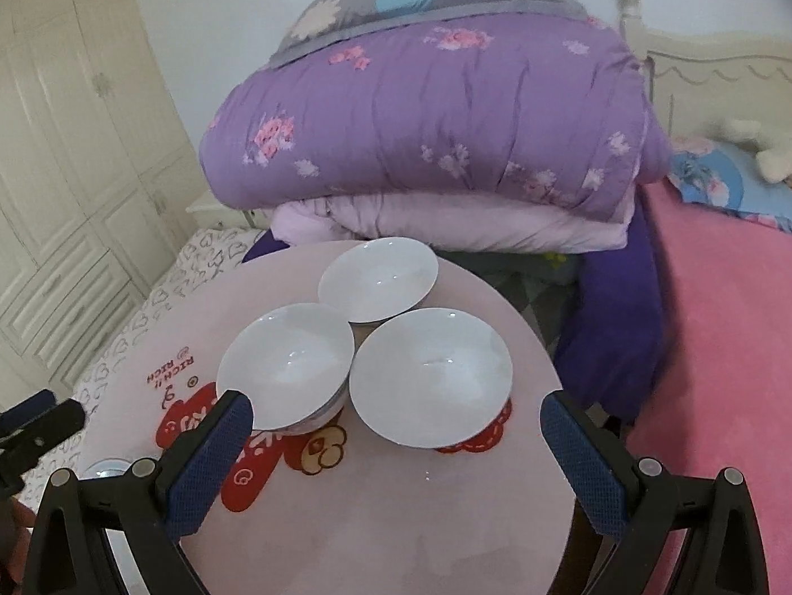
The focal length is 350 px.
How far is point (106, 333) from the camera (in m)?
1.417
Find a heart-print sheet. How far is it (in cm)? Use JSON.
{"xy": [211, 254], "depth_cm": 138.0}
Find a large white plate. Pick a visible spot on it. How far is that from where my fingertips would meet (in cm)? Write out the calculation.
Where the fingertips would meet: pixel (396, 390), depth ≈ 12.9 cm
Large white plate: pixel (430, 379), depth ≈ 27.6 cm
Forward = object depth - fingertip depth = 27.6 - 12.9 = 14.7 cm
Right of the fingertips ≈ 2.9 cm
Down from the fingertips ≈ 3.2 cm
Straight-line distance = √(forward² + right² + down²) = √(14.7² + 2.9² + 3.2²) = 15.3 cm
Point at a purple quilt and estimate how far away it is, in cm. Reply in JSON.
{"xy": [518, 106], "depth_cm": 42.1}
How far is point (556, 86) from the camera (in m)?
0.394
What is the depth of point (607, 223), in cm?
51.3
